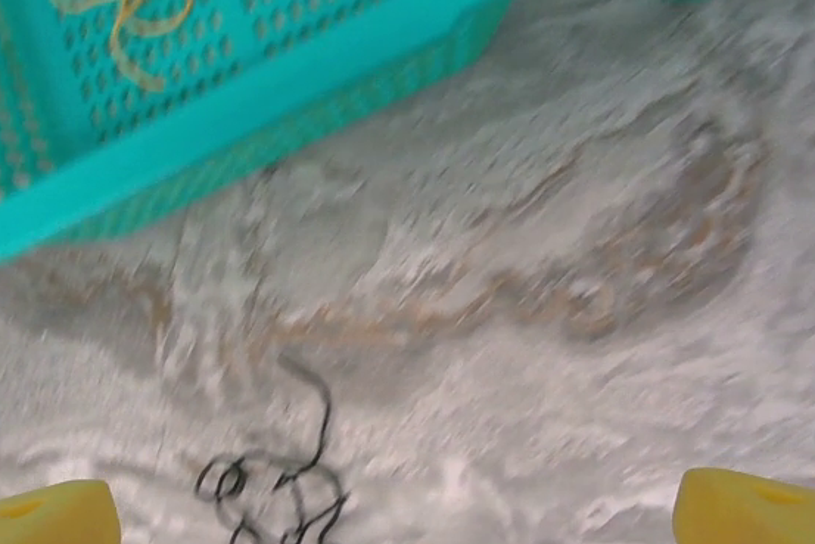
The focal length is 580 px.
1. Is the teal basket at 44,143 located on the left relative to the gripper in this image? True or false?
True
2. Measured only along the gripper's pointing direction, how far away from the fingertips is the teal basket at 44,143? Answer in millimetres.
192
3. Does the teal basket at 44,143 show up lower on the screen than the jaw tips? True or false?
False
